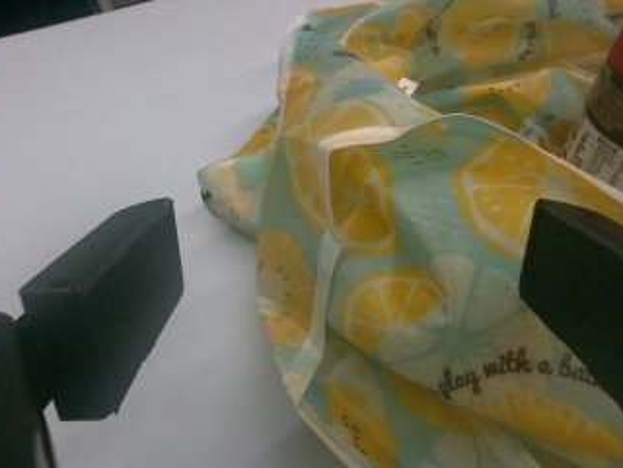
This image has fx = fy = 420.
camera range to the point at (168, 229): 9.3 centimeters
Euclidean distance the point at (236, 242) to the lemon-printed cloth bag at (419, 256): 9.3 centimeters
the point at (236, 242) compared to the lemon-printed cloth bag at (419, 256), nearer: the lemon-printed cloth bag at (419, 256)
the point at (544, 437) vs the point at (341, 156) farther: the point at (341, 156)
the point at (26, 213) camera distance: 20.0 centimeters
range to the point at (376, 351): 11.4 centimeters
